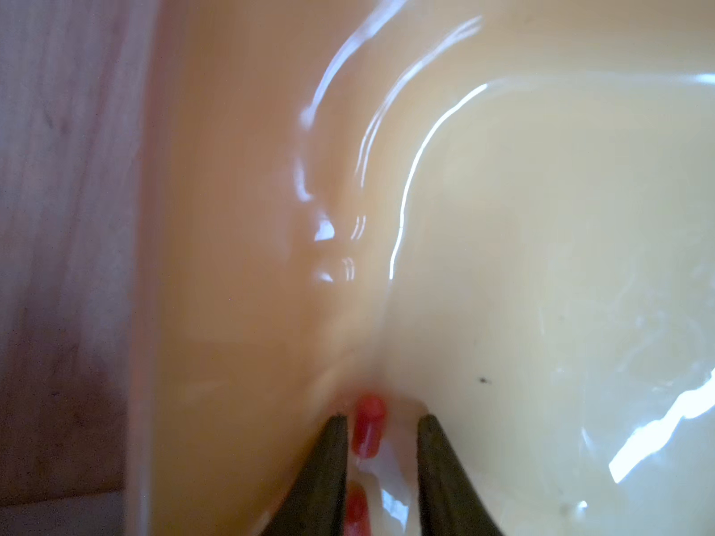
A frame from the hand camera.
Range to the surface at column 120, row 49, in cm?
Its depth is about 12.3 centimetres.
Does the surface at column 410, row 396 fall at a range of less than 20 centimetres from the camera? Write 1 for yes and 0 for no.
1
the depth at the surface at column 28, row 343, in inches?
Somewhere near 7.2 inches.
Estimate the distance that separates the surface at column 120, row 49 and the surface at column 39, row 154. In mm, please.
~72 millimetres
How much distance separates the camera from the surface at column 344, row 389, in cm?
Depth: 10.3 centimetres.
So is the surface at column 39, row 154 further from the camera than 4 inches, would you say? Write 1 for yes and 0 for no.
1
